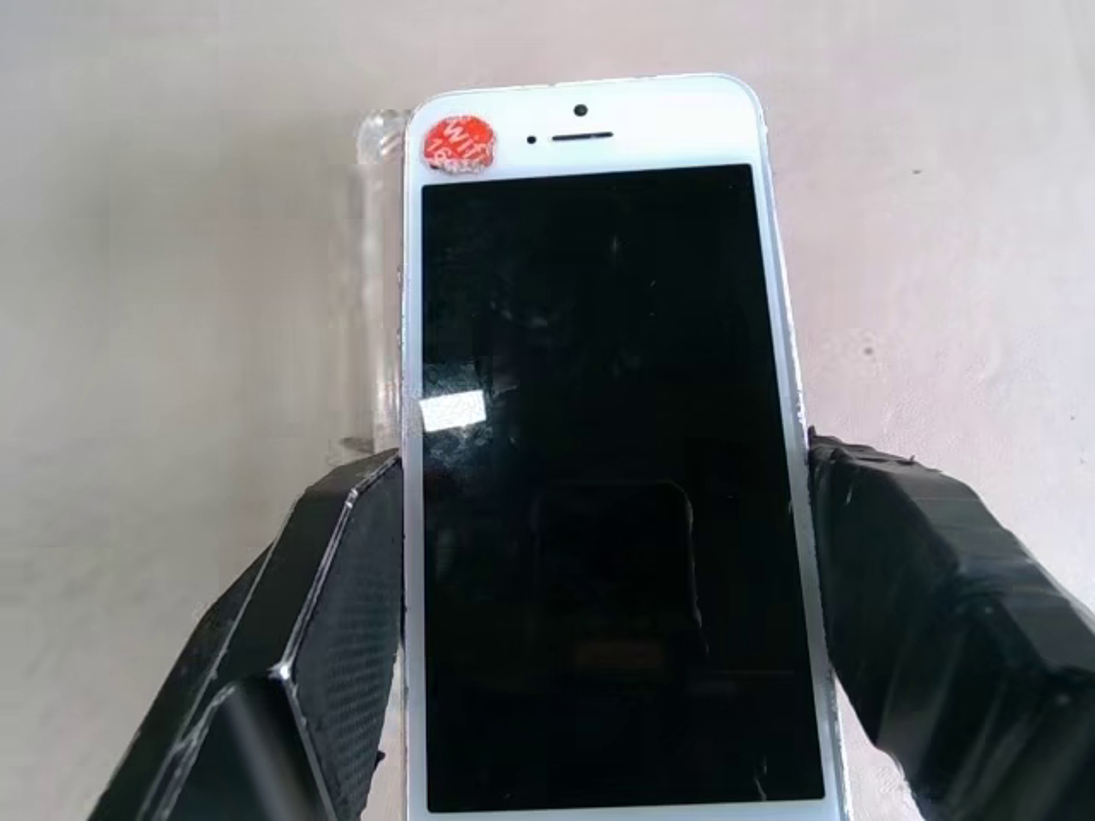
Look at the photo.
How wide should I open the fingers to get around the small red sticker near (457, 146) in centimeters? 1.1 cm
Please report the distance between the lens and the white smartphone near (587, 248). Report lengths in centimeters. 10.4 cm
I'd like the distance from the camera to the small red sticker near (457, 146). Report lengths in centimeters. 10.9 cm
